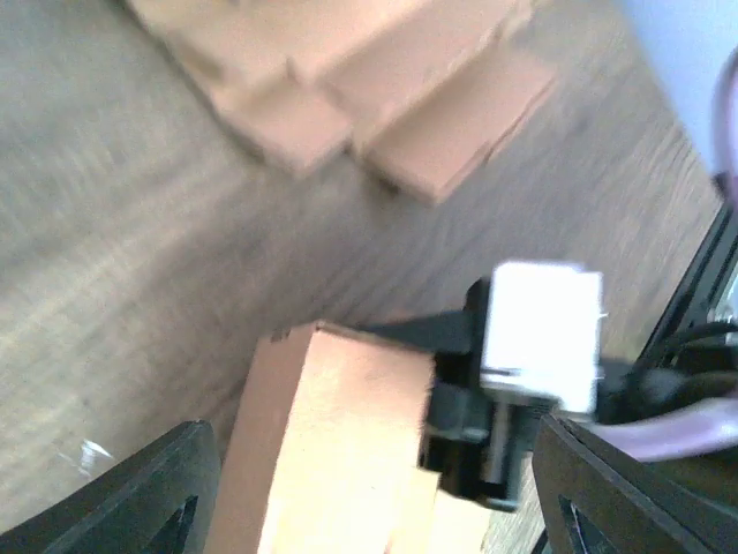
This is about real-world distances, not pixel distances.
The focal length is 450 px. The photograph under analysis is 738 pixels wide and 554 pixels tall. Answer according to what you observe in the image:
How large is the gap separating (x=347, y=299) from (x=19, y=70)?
205 mm

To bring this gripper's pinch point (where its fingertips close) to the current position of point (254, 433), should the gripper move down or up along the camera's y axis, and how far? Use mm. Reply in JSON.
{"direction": "down", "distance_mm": 29}

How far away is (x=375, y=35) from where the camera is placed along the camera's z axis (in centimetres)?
31.2

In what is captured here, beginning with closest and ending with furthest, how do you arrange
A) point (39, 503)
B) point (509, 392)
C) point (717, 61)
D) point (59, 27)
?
point (509, 392) < point (39, 503) < point (59, 27) < point (717, 61)

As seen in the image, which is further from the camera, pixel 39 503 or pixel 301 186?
pixel 301 186

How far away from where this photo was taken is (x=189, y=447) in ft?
0.280

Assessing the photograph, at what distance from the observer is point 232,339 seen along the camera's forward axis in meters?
0.248

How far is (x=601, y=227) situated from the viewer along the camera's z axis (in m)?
0.418

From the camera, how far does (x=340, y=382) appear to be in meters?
0.164

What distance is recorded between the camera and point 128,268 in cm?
22.9

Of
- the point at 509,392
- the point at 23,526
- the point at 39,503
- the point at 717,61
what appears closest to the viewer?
the point at 23,526

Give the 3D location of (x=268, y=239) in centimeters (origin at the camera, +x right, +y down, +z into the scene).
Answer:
(-6.2, -2.4, 26.5)

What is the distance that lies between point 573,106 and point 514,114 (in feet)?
0.455

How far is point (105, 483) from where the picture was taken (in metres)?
0.066

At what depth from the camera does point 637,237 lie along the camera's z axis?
0.443 metres

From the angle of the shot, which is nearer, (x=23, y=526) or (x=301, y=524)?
(x=23, y=526)

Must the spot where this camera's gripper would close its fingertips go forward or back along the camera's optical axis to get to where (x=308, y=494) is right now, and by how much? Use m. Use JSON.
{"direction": "forward", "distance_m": 0.056}

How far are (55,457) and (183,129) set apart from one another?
0.577ft

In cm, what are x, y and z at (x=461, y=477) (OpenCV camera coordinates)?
(3.9, 8.6, 19.8)

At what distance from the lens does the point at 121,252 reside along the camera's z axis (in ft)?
0.748

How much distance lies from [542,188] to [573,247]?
0.059 meters

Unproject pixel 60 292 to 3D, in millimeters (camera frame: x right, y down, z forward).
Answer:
(-149, 6, 213)

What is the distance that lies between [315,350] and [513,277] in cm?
7.2

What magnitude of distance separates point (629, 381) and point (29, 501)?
273mm

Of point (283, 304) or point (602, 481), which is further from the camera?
point (283, 304)

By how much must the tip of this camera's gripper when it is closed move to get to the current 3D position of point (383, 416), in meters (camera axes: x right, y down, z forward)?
(0.003, 0.016, 0.075)

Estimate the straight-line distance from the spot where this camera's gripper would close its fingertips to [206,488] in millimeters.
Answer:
38
